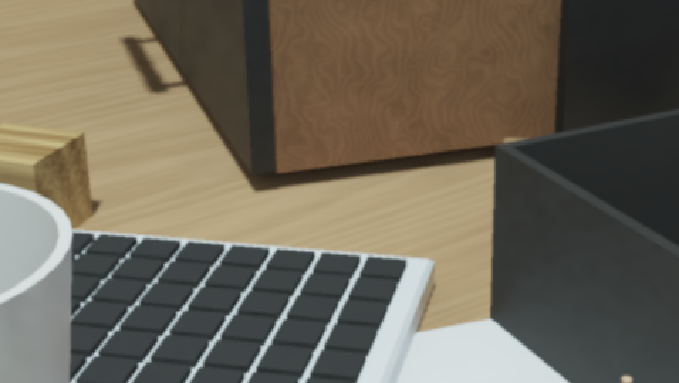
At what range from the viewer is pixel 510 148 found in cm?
46.6

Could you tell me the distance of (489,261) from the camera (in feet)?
1.803

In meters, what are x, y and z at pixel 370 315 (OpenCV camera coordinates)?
(0.011, 0.046, 0.473)

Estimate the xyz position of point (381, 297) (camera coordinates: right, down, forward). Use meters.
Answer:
(0.016, 0.040, 0.486)

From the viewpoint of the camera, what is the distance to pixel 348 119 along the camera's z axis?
0.623m

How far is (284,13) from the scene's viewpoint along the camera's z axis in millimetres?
594

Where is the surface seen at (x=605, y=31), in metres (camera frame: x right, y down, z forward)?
(0.131, -0.078, 0.628)

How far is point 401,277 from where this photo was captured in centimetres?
50.5

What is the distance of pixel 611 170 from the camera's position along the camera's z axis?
1.613 feet

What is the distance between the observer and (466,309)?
51.0cm

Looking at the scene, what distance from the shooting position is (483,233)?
1.891 feet

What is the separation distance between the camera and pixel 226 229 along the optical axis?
58.7 cm
